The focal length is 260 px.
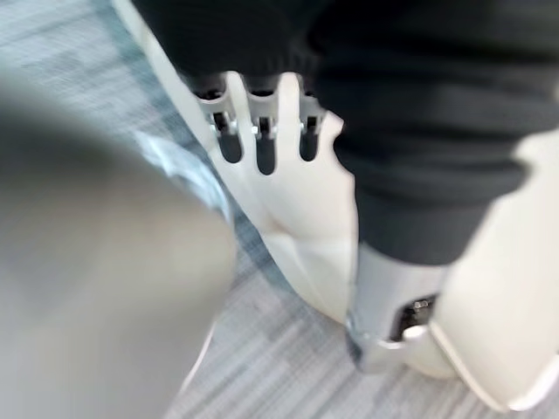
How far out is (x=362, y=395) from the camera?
0.810m

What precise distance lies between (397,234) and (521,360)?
30.2 cm

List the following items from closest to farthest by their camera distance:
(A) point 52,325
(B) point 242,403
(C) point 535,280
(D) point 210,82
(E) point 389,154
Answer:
(E) point 389,154 < (D) point 210,82 < (A) point 52,325 < (C) point 535,280 < (B) point 242,403

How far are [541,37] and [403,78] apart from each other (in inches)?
0.81

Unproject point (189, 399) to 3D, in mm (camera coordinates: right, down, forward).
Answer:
(-217, 407, 595)

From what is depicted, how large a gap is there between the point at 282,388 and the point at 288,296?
0.787 feet

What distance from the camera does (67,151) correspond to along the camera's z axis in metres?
0.162

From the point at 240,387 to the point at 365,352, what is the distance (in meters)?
0.670

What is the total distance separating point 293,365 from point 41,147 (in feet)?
2.364

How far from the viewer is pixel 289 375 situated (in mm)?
702

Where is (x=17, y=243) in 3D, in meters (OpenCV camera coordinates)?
(-0.140, 0.014, 0.137)

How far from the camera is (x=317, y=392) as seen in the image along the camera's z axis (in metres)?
0.741

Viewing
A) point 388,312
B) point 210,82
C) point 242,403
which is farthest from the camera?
point 242,403

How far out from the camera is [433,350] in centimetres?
30.7

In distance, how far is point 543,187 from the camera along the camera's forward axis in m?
0.287

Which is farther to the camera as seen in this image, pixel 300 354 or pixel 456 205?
pixel 300 354

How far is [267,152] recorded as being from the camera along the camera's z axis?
187 mm

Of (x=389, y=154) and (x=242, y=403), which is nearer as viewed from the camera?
(x=389, y=154)

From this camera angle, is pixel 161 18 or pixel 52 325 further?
pixel 52 325

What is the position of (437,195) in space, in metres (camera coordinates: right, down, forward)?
(0.035, -0.005, 0.062)

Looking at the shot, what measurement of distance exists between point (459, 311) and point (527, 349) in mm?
74

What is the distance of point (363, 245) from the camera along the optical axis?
0.253ft

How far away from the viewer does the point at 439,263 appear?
2.84 inches
